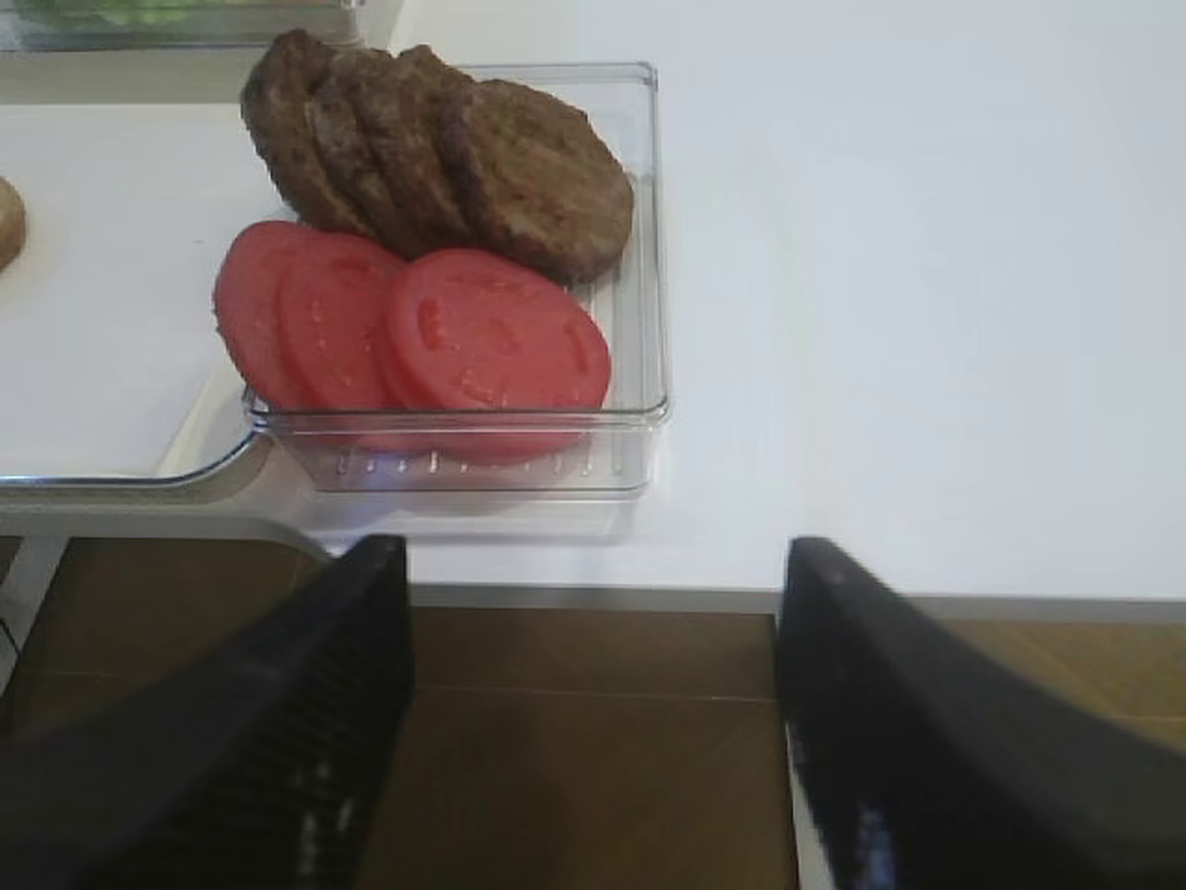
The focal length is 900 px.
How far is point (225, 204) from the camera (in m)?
0.411
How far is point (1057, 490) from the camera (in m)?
0.313
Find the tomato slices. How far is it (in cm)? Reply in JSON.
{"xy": [412, 329], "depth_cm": 30.2}
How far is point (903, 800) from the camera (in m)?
0.081
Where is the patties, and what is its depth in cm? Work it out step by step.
Position in the image: (449, 152)
Edges: (399, 56), (461, 244)
Span in pixels = √((461 - 399)² + (244 - 56)²) = 198 px
Real span ≈ 7.8 cm
Distance from the camera = focal length · real span / span in pixels = 900 · 7.8 / 198 = 35.5 cm
